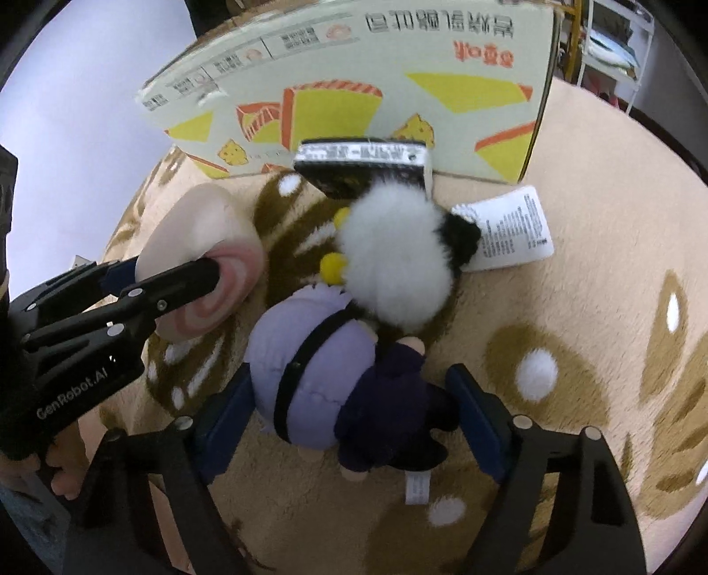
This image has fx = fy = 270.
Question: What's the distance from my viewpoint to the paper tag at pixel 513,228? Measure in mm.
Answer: 120 mm

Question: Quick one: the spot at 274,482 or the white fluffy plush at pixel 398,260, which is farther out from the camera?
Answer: The spot at 274,482

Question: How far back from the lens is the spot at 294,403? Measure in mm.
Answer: 95 mm

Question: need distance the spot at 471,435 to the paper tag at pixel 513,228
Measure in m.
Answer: 0.101 m

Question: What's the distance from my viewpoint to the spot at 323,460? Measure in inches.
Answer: 5.0 in

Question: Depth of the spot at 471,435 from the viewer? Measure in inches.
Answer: 3.3 in

